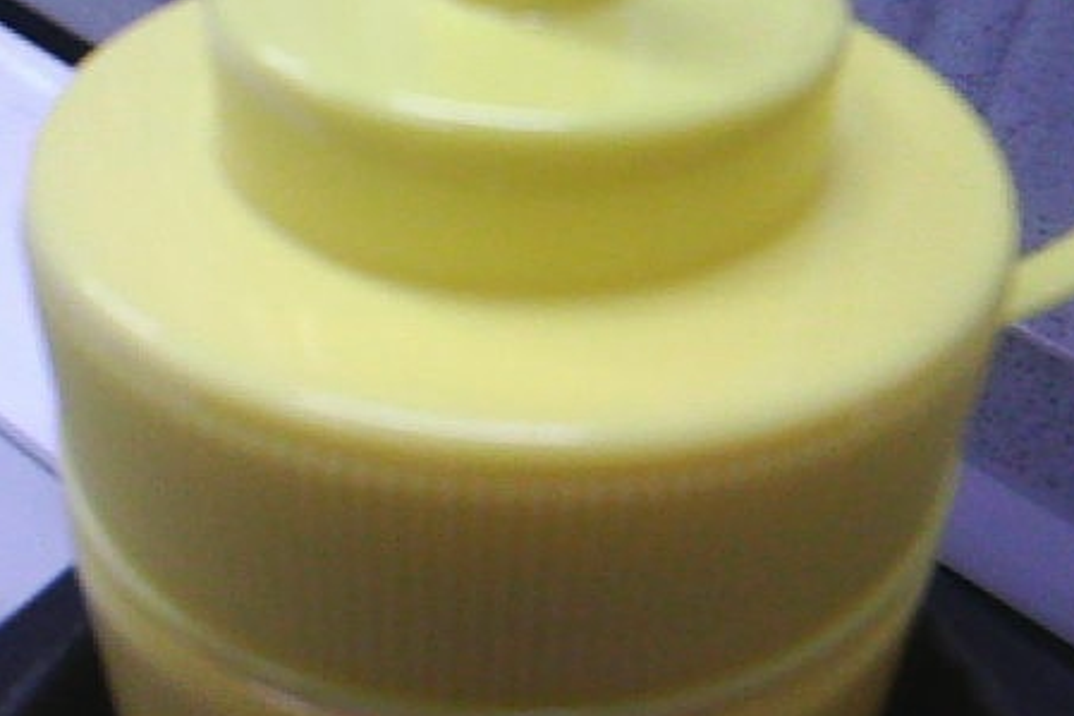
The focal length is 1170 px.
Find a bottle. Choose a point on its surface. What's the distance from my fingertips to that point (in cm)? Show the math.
Where the fingertips would meet: pixel (518, 600), depth ~ 11.7 cm
Bottle: pixel (529, 290), depth ~ 6.0 cm
Ahead = object depth - fingertip depth = 6.0 - 11.7 = -5.7 cm
Right of the fingertips ~ -0.1 cm
Down from the fingertips ~ -3.1 cm
Total distance = sqrt(ahead**2 + right**2 + down**2) = sqrt((-5.7)**2 + (-0.1)**2 + (-3.1)**2) = 6.5 cm
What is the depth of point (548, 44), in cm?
6.3
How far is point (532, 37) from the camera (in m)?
0.06
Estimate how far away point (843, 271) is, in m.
0.06
